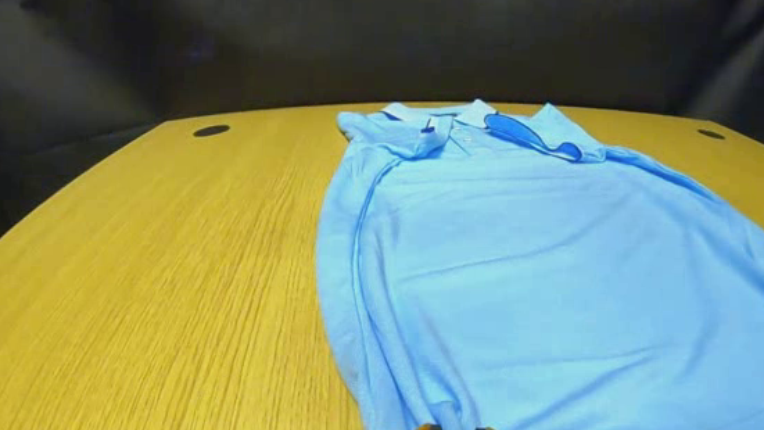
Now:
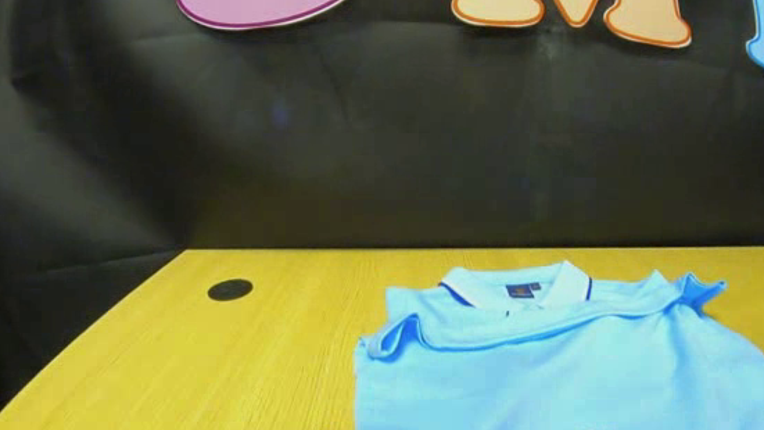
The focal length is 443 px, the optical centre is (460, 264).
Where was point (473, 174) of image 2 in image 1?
[405, 48]
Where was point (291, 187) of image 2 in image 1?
[261, 62]
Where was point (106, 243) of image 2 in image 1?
[95, 122]
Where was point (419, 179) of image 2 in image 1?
[362, 52]
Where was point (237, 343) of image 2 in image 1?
[228, 152]
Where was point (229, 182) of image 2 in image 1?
[211, 62]
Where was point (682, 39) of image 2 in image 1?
out of view
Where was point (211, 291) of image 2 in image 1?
[199, 136]
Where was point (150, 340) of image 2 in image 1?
[156, 161]
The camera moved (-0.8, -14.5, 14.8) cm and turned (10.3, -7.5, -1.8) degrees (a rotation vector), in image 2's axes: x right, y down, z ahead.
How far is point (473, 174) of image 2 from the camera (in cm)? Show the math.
Match in image 1: (405, 48)
Lens distortion: too large to triangulate
Estimated depth ≈ 54.9 cm
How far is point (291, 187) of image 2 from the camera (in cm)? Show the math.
Match in image 1: (261, 62)
Lens distortion: too large to triangulate
Estimated depth ≈ 52.7 cm
